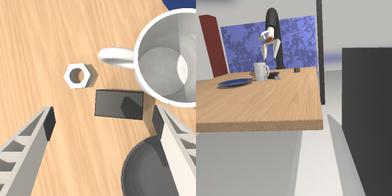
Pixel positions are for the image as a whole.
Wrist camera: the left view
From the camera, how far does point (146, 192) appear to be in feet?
0.727

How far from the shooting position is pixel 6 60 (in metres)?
0.261

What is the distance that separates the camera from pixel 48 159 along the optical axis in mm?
254

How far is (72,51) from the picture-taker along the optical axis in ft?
0.775

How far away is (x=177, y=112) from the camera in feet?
0.692

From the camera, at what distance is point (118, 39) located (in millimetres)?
221

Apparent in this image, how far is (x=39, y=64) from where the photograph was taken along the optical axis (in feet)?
0.816

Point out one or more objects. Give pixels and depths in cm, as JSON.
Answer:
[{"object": "mug", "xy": [181, 58], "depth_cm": 20.1}, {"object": "block", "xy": [119, 104], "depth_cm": 19.0}, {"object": "nut", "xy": [72, 73], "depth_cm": 22.9}, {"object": "bowl", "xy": [153, 190], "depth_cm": 22.0}]
